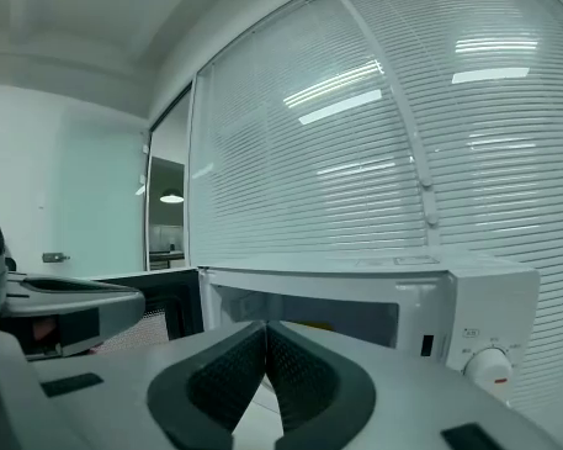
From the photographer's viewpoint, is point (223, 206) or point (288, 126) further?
point (223, 206)

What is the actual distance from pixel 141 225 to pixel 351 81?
2.02 metres

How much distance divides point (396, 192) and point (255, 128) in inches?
25.15

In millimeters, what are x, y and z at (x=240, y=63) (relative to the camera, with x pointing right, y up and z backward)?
(-224, 972, -895)

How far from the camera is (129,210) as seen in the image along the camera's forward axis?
149.7 centimetres

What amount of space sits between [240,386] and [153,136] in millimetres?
2411

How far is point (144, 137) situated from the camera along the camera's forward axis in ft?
5.45

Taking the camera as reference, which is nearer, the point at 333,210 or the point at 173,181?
the point at 333,210

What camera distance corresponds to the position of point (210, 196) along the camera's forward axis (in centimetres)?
94.6

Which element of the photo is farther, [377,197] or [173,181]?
[173,181]

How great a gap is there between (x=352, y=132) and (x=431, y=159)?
0.25 m

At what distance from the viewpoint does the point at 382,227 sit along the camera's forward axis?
49.6 centimetres

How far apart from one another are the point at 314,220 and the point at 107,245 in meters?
1.84

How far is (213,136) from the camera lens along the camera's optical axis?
0.97 metres

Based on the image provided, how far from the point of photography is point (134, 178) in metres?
1.56

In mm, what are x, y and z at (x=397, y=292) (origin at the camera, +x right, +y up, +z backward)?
(112, -64, -158)

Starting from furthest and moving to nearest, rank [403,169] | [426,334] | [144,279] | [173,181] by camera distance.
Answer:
1. [173,181]
2. [403,169]
3. [144,279]
4. [426,334]

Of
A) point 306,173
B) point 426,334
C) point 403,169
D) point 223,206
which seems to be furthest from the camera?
point 223,206

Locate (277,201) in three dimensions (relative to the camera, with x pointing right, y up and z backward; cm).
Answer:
(-1.4, 8.9, -70.0)

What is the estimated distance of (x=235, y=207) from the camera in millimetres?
828

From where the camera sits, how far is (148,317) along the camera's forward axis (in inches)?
9.07

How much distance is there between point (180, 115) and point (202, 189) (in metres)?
1.09

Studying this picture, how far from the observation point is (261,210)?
74.3 cm
